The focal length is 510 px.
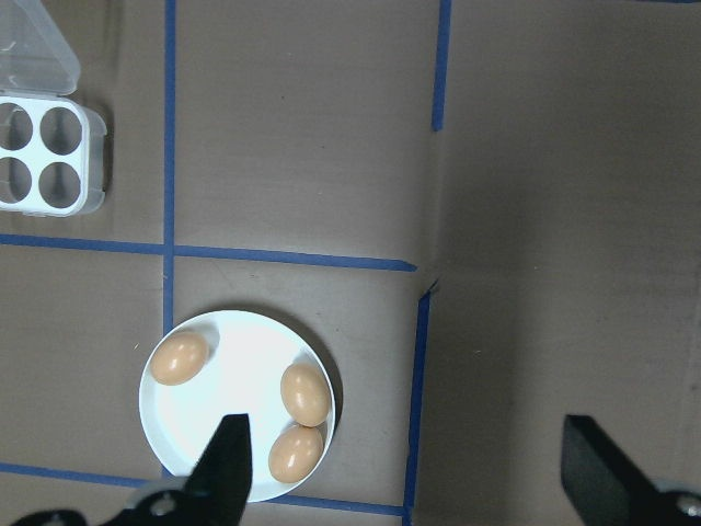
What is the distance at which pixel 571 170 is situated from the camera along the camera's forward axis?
43.0cm

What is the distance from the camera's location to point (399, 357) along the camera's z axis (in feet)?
1.52

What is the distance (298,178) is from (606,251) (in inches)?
10.81

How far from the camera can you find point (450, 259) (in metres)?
0.45

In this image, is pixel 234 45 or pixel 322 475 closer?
pixel 234 45

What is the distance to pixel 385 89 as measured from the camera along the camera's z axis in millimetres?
434

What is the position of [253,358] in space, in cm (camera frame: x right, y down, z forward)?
(-9.4, 8.8, 47.1)

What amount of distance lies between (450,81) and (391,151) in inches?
3.00

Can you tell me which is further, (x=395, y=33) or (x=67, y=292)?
(x=67, y=292)

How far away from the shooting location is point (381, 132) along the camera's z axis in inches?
17.29

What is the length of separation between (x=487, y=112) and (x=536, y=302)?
0.17 m

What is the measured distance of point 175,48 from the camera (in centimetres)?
44.5

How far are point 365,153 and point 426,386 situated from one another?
0.22 m

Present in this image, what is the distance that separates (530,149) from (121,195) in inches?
14.47

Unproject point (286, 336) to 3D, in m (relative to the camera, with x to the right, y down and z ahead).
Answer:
(-0.063, 0.067, 0.463)

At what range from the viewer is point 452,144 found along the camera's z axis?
1.428ft

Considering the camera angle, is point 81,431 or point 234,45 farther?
point 81,431

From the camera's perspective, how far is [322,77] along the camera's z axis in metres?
0.44

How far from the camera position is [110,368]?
0.49m

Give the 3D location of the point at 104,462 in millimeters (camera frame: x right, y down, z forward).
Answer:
(-248, 198, 502)

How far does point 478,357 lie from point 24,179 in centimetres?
44.6
